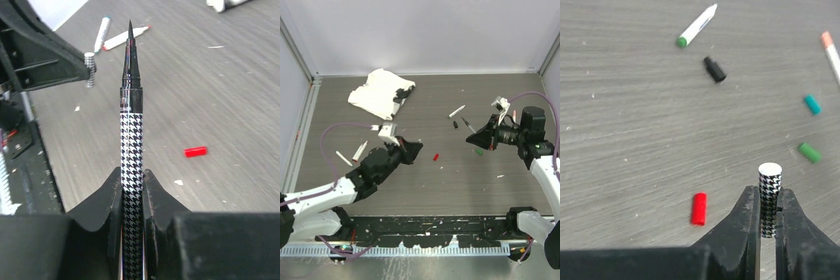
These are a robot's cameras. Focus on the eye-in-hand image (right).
> How much is the distance from the surface at (621, 77) to the green cap at (809, 152), in cm?
23.8
> Estimate the real-world distance between the surface at (566, 146) and the red cap at (698, 208). Give it in cm.
12.5
> Distance of the green cap at (809, 152) from the lens, in cm?
42.0
> If I'm looking through this camera, how far away is the short houndstooth pen cap at (769, 187), in cm?
13.4
